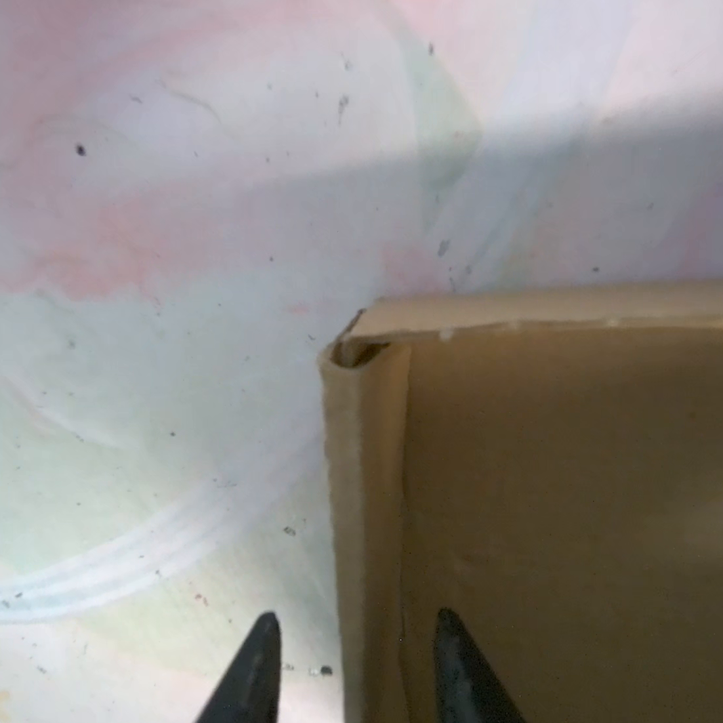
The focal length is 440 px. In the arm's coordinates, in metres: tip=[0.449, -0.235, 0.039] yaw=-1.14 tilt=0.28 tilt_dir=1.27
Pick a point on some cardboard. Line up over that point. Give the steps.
Cardboard: at (682, 479)
Spot straight below the gripper: (349, 632)
Error right in the image ≈ 0.070 m
Error up in the image ≈ 0.027 m
Image right, in the arm's axes = (cos(yaw), sin(yaw)) = (cos(-1.14), sin(-1.14)) = (0.418, -0.909)
Image up, in the arm's axes = (-sin(yaw), cos(yaw)) = (0.909, 0.418)
Move = error right × image right + error up × image up = 0.070 × (0.418, -0.909) + 0.027 × (0.909, 0.418) = (0.054, -0.052) m
Goal = tip + move = (0.449, -0.235) + (0.054, -0.052) = (0.503, -0.287) m
Length of the move = √(0.054² + (-0.052)²) = 0.075 m
Lined up already (within 0.02 m)? 0.075 ≥ 0.02, so no
